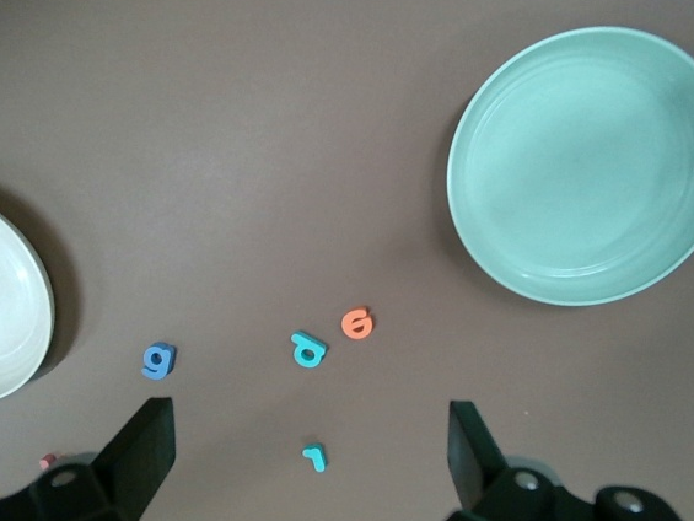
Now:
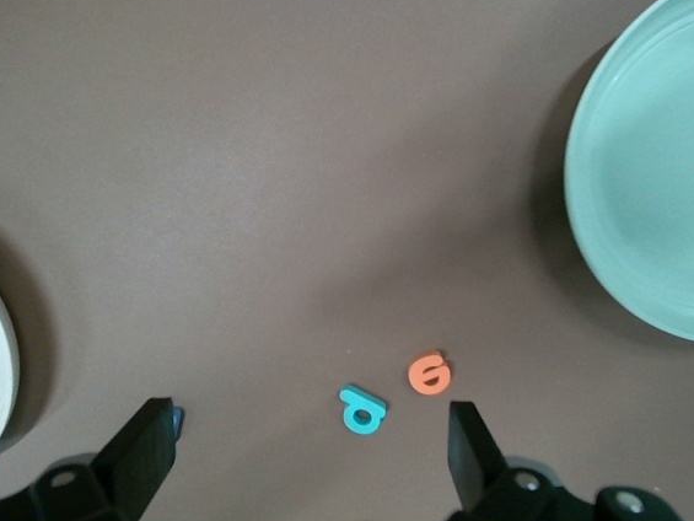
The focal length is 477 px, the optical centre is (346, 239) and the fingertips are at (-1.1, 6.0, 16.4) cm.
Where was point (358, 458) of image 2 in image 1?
[305, 386]
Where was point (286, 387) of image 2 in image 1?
[252, 332]
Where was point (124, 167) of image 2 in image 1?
[132, 165]
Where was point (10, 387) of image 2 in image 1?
[47, 329]
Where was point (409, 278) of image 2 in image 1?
[343, 252]
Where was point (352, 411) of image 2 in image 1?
[300, 350]
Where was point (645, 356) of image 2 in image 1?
[513, 313]
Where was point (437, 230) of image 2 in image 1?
[363, 217]
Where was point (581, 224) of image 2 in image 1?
[459, 218]
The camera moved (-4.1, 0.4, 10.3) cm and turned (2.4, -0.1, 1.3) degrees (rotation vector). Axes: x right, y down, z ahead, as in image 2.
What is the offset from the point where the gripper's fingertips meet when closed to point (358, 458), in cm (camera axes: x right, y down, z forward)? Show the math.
In image 1: (305, 386)
Lens distortion: small
Without the rotation = (305, 386) rotated by (-2.4, 0.1, -1.3) degrees = (309, 409)
Shift in x = 309 - 358 = -49 px
Pixels from centre = 309 - 346 = -37 px
Depth = (focal length * move right - pixels from centre * move ahead) / shift = (477 * (-4.1) - (-37) * 10.3) / (-49) = (-1955.7 - (-381.1)) / (-49) = -1574.6 / (-49) = 32.1 cm
Right of the camera = (x - centre x) * depth / focal length = (358 - 346) * 32.1 / 477 = 0.8 cm
Down from the camera = (y - centre y) * depth / focal length = (458 - 239) * 32.1 / 477 = 14.7 cm
Offset = (right, down, depth) - fingertips = (0.8, 14.7, 32.1) - (-1.1, 6.0, 16.4) = (1.9, 8.7, 15.7) cm
Would closing now pinch that exact spot? no
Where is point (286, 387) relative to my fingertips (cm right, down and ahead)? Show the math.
In image 1: (252, 332)
Lens distortion: small
Without the rotation = (252, 332) rotated by (-2.4, 0.1, -1.3) degrees = (254, 355)
Shift in x = 254 - 286 = -32 px
Pixels from centre = 254 - 346 = -92 px
Depth = (focal length * move right - pixels from centre * move ahead) / shift = (477 * (-4.1) - (-92) * 10.3) / (-32) = (-1955.7 - (-947.6)) / (-32) = -1008.1 / (-32) = 31.5 cm
Right of the camera = (x - centre x) * depth / focal length = (286 - 346) * 31.5 / 477 = -4.0 cm
Down from the camera = (y - centre y) * depth / focal length = (387 - 239) * 31.5 / 477 = 9.8 cm
Offset = (right, down, depth) - fingertips = (-4.0, 9.8, 31.5) - (-1.1, 6.0, 16.4) = (-2.9, 3.8, 15.1) cm
Would closing now pinch that exact spot? no
